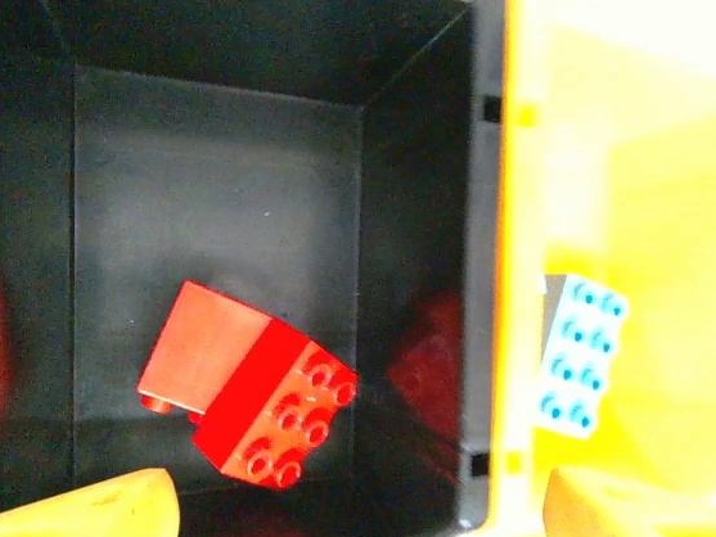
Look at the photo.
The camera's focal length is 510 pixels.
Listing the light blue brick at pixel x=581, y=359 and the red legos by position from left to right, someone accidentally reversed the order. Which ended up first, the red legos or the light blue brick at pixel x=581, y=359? the light blue brick
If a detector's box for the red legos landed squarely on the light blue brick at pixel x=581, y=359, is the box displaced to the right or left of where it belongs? right
